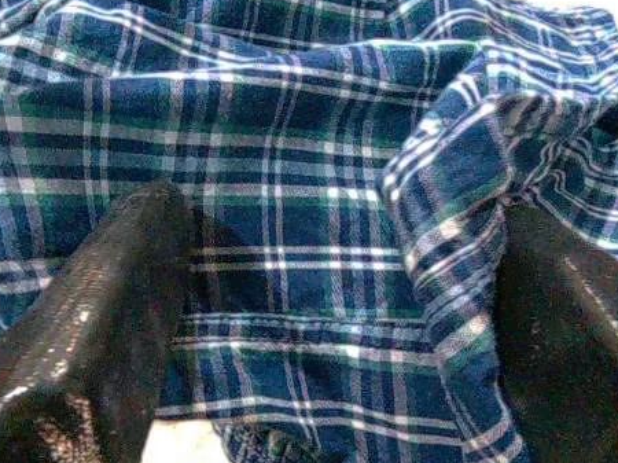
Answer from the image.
<question>Which one is farther, camera-wise: the spot at pixel [462, 245] or the plaid cloth at [300, 166]?
A) the spot at pixel [462, 245] B) the plaid cloth at [300, 166]</question>
<answer>B</answer>
<question>How far do you reckon the plaid cloth at [300, 166] is from the spot at pixel [426, 15]?
A) 0.026 metres B) 0.048 metres</question>
<answer>B</answer>
<question>The spot at pixel [195, 326] and the spot at pixel [426, 15]: which is further from the camera?
A) the spot at pixel [426, 15] B) the spot at pixel [195, 326]</question>
<answer>A</answer>
<question>how far away is the spot at pixel [462, 50] from the camera in this shot
A) 0.113 metres B) 0.217 metres</question>
<answer>A</answer>
<question>How far is the spot at pixel [261, 111] from me, looking through this camera?
A) 0.042 metres B) 0.067 metres C) 0.106 metres D) 0.168 metres</question>
<answer>C</answer>
<question>How far away from the viewer does the spot at pixel [317, 385] sit?
A) 0.098 metres B) 0.370 metres C) 0.191 metres</question>
<answer>A</answer>
<question>How far away does the spot at pixel [153, 114] sit from the point where this was shot?
A) 0.142 metres B) 0.281 metres C) 0.101 metres D) 0.200 metres</question>
<answer>C</answer>
